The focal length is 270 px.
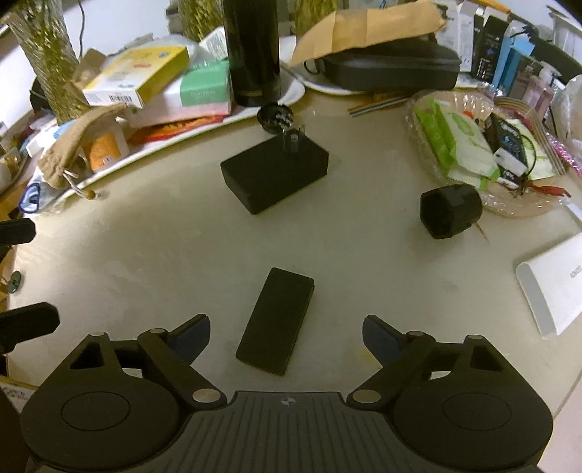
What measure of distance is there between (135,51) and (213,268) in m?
0.330

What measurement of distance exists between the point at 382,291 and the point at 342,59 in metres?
0.275

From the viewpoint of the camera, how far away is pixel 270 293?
7.20 inches

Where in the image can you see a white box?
(553, 287)

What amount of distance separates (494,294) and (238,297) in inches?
8.55

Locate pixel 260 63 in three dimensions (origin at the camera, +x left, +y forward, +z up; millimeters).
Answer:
(33, 270, 227)

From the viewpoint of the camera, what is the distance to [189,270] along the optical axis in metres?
0.212

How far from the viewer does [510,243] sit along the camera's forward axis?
208mm

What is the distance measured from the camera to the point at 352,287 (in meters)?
0.199

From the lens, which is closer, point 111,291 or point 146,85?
point 111,291

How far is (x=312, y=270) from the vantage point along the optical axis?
207 mm

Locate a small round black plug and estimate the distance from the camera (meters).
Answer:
(275,116), 0.276 meters

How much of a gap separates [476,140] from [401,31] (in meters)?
0.145

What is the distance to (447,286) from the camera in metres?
0.194

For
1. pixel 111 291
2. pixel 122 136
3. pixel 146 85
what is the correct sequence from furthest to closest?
1. pixel 122 136
2. pixel 146 85
3. pixel 111 291

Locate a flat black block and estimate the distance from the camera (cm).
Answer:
(275, 320), 17.3 cm

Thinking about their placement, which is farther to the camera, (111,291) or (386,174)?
(386,174)

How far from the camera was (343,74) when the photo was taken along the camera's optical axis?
0.285m

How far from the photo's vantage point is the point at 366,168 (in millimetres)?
260

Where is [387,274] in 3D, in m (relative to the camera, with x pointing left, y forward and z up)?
(-0.077, 0.203, -0.017)
